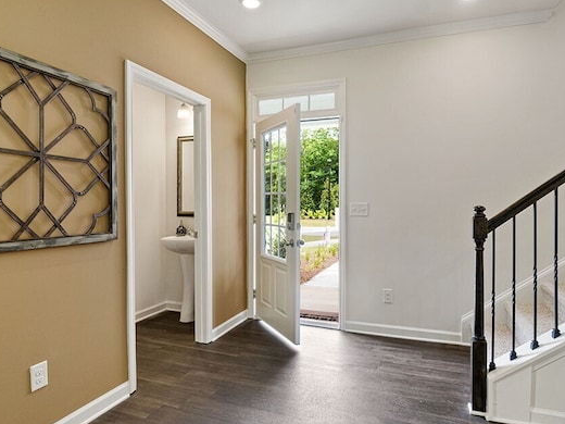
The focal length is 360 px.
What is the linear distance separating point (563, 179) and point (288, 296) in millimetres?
2082

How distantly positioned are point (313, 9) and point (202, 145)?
1.40 metres

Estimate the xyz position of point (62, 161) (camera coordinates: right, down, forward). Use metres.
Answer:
(-1.13, -0.26, 1.93)

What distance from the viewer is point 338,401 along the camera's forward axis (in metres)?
2.22

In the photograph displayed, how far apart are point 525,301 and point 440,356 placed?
84 cm

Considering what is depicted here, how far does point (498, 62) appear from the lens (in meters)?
2.90

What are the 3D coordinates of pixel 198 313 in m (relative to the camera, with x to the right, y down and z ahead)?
(-0.72, 0.87, 3.18)

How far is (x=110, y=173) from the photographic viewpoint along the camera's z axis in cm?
220

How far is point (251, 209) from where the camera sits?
377 cm

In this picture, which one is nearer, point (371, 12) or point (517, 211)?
point (517, 211)

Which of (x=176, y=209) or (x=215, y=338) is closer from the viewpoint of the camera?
(x=215, y=338)

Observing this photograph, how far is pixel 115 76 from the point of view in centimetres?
225

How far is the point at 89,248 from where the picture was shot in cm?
210

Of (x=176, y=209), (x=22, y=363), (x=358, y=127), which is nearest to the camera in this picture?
(x=22, y=363)

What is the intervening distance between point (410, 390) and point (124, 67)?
2728 millimetres

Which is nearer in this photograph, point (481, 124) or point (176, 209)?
point (481, 124)

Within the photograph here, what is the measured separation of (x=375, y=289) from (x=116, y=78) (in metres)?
2.64

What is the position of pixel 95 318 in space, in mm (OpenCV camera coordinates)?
(-1071, 607, 2144)

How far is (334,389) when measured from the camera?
2359mm

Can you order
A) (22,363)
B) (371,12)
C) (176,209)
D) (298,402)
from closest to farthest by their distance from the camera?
(22,363) < (298,402) < (371,12) < (176,209)

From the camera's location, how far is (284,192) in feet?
10.8

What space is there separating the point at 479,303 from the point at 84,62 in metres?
2.60

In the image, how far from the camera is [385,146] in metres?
3.25
